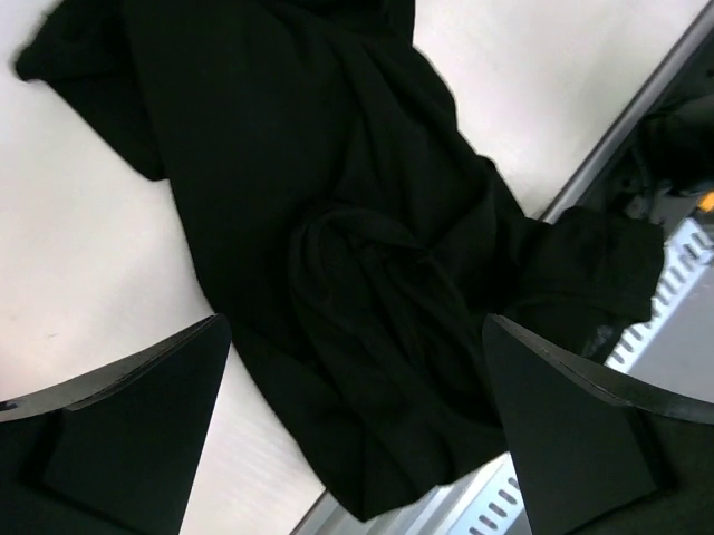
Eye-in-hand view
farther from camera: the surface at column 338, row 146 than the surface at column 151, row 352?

yes

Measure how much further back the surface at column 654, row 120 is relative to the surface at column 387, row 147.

~6.0 centimeters

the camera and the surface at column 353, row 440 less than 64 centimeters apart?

yes

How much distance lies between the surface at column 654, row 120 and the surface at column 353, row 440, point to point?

~29.0 centimeters

